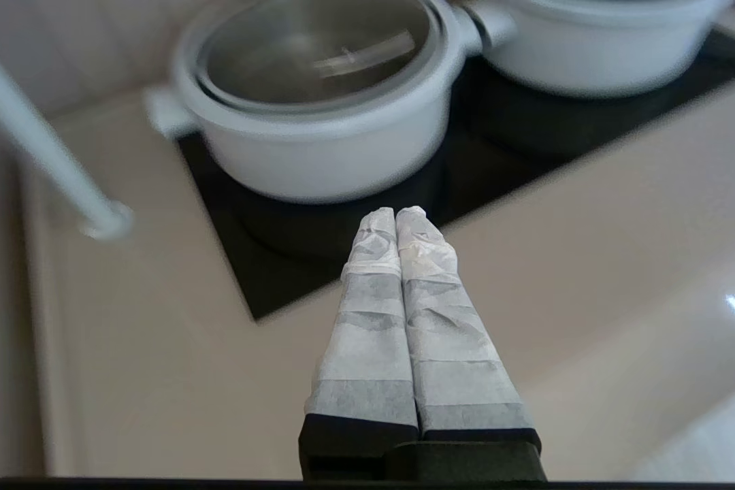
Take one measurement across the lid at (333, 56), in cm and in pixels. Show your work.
Actual span ≈ 27.5 cm
Edges: (199, 56), (431, 56)
Apparent span = 431 - 199 = 232 px
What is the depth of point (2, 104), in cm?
36.5
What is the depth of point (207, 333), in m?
0.444
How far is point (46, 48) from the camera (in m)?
0.577
